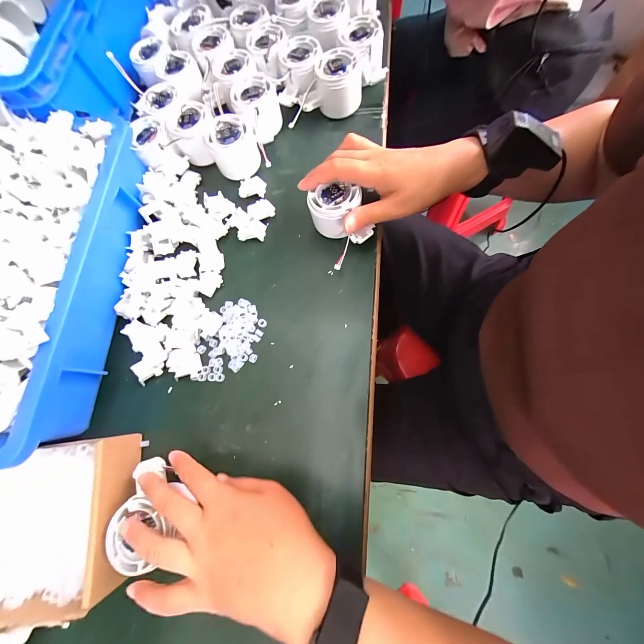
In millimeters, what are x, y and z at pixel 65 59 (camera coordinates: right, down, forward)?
(-306, -312, 336)

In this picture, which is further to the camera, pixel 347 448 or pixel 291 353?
pixel 291 353

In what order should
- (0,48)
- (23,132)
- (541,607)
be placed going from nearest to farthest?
(23,132) → (0,48) → (541,607)

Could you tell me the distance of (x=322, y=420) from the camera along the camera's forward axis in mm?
291

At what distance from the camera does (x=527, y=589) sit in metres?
0.823

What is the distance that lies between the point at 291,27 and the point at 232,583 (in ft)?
2.045

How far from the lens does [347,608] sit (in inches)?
6.70

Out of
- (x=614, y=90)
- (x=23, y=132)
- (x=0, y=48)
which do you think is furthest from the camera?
(x=614, y=90)

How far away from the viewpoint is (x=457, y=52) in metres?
0.554

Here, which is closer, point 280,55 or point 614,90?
point 280,55

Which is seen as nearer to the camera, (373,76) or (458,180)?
(458,180)

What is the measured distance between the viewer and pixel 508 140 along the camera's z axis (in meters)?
0.242

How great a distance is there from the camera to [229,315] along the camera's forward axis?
12.89 inches

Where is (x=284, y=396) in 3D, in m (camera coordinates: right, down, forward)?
(-0.040, 0.079, 0.300)

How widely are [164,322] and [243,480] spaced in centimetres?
20.2

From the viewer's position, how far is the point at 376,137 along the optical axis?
1.315ft

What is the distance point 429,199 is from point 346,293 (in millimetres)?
129

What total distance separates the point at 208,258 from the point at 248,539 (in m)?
0.292

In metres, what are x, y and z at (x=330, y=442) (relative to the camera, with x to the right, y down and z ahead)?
(0.009, 0.121, 0.284)

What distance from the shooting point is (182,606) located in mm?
201

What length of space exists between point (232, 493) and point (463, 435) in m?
0.326

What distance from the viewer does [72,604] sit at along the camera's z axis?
23.8 cm

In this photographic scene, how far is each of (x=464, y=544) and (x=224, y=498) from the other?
985mm
